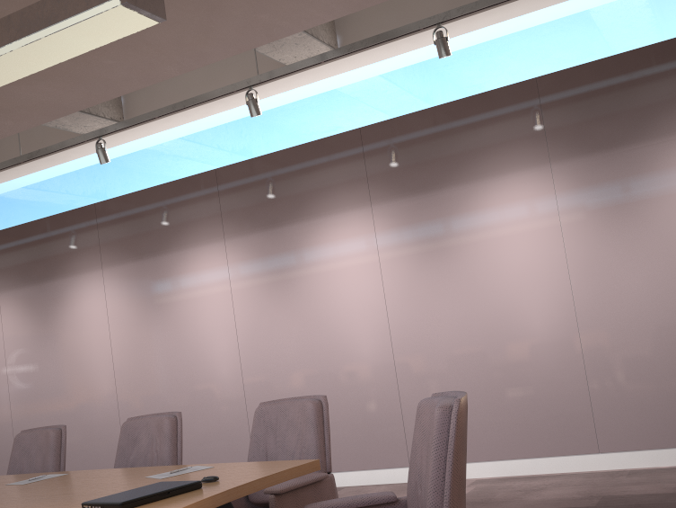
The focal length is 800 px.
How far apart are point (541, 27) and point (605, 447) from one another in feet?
11.1

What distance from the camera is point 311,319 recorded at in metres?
7.07

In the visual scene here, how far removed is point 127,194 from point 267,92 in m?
1.80

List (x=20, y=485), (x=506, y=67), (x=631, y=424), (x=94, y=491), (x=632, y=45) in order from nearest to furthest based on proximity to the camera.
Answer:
1. (x=94, y=491)
2. (x=20, y=485)
3. (x=631, y=424)
4. (x=632, y=45)
5. (x=506, y=67)

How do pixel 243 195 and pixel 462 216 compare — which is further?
pixel 243 195

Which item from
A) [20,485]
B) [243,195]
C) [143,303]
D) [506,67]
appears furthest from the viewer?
[143,303]

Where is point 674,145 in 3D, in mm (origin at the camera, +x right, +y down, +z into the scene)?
(2430, -784, 5704)

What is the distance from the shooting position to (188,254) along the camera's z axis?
774 centimetres

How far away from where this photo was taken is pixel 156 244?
7933mm

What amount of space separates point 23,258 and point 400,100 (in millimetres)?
4562

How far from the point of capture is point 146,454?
436 centimetres

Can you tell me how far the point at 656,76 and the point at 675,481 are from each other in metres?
2.86

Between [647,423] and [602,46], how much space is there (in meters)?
2.94

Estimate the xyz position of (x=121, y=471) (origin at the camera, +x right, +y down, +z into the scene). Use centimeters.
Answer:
(-98, 98, 360)

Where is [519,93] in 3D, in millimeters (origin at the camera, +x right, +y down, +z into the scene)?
(1428, -1264, 6267)

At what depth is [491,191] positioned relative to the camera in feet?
20.8

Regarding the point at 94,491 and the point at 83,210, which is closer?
the point at 94,491

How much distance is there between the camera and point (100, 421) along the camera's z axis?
818 centimetres

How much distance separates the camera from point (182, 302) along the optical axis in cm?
775

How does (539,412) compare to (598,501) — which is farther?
(539,412)

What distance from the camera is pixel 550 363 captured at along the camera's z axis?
238 inches

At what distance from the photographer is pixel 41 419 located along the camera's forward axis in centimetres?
858

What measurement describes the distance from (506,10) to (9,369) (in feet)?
21.0
